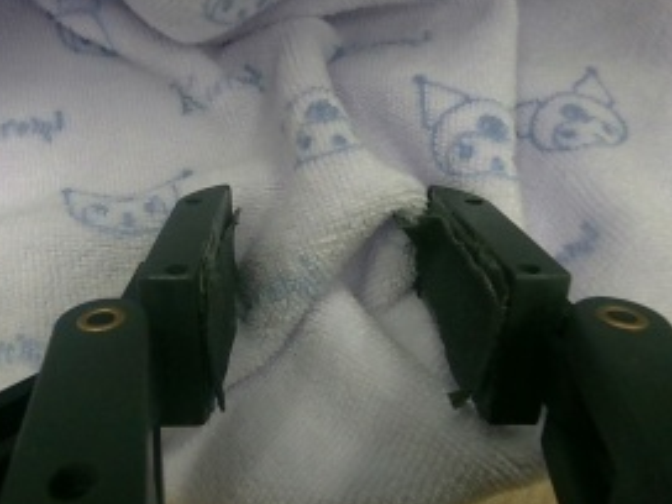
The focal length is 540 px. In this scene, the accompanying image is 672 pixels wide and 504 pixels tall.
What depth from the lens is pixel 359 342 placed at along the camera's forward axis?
0.10 meters

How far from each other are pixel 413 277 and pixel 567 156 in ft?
0.16

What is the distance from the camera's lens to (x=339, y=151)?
0.10 m

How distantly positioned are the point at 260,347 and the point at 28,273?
0.151ft

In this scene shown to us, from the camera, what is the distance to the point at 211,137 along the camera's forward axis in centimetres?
12.2

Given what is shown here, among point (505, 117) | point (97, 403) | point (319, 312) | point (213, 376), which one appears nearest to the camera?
point (97, 403)

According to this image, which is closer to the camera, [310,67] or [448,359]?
[448,359]

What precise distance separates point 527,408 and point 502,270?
0.070 ft

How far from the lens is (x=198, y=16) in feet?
0.40

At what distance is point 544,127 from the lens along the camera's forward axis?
13.2cm

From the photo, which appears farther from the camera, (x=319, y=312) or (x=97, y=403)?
(x=319, y=312)

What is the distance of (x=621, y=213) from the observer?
0.12 m

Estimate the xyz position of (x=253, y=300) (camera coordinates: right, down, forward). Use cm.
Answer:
(-1.6, 0.9, 9.9)

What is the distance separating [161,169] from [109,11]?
40 mm

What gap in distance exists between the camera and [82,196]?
0.11 m

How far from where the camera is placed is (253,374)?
0.320ft

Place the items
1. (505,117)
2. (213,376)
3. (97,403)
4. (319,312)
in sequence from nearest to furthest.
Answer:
1. (97,403)
2. (213,376)
3. (319,312)
4. (505,117)

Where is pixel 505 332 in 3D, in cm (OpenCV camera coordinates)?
(2.4, 1.1, 7.8)

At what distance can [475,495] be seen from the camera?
0.293 feet

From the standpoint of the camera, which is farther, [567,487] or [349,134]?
[349,134]

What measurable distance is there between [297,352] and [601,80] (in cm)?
10.7

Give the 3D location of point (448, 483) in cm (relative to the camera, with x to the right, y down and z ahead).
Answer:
(1.8, 3.7, 8.9)
